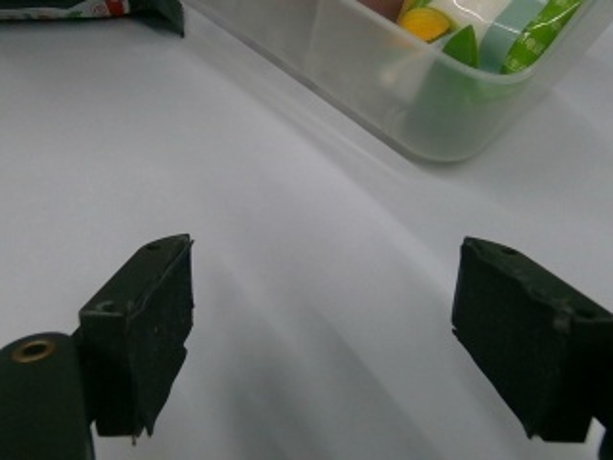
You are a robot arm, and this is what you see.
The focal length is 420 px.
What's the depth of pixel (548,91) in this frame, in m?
About 0.239 m.
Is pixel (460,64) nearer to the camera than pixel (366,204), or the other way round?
Pixel (460,64).
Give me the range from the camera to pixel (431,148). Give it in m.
About 0.176 m.
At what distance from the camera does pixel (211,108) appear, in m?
About 0.191 m.
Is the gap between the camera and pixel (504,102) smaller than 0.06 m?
No.
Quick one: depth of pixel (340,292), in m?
About 0.144 m.
